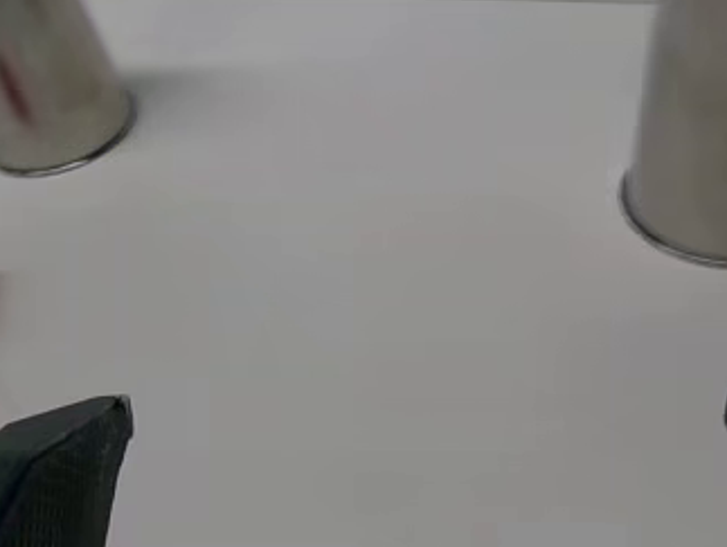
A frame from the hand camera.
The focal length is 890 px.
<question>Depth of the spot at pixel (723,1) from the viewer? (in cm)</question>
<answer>~19.6 cm</answer>
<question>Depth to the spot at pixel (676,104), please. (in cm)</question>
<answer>~21.5 cm</answer>
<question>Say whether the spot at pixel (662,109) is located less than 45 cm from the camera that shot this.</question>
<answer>yes</answer>
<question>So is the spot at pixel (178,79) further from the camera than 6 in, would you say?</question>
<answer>yes</answer>
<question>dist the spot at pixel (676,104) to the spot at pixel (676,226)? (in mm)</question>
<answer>~33 mm</answer>
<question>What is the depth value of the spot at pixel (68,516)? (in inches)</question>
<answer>~3.1 in</answer>
